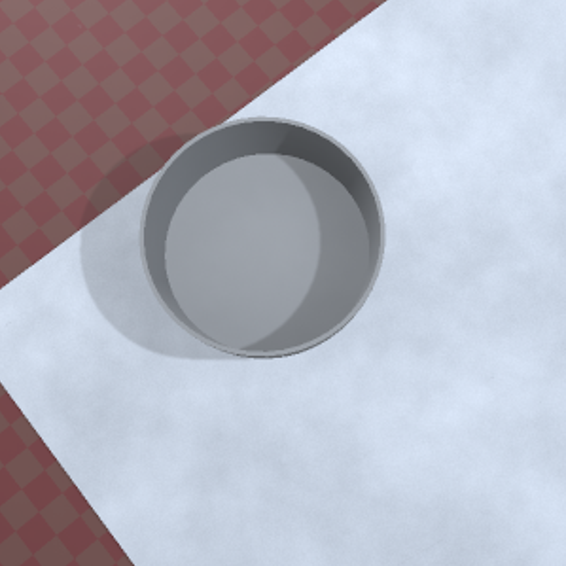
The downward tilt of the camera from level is 79 deg.
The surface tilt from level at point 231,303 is 0 deg.
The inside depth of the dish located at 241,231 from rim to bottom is 35 mm.
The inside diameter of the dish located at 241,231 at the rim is 102 mm.
